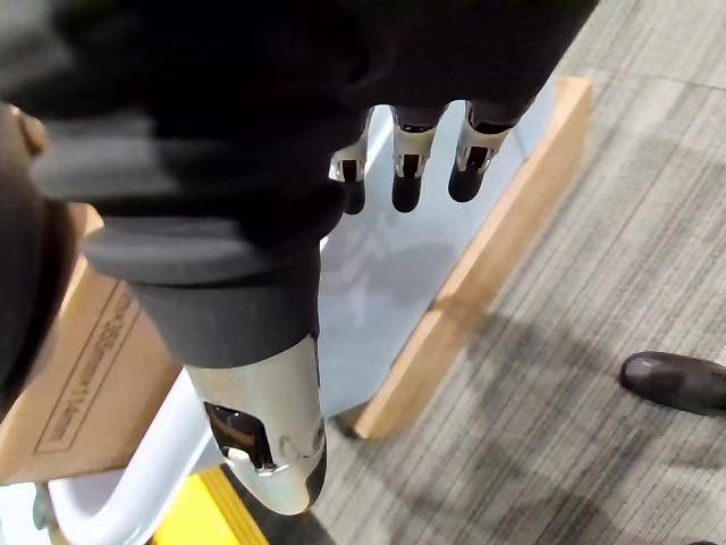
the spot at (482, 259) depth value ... 0.483m.
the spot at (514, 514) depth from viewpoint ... 0.505m.
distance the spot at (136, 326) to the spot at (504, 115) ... 0.193m.
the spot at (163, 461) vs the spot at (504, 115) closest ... The spot at (504, 115).
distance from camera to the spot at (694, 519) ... 0.407m.
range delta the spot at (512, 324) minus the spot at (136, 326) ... 0.379m.
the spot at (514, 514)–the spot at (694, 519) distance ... 0.214m.
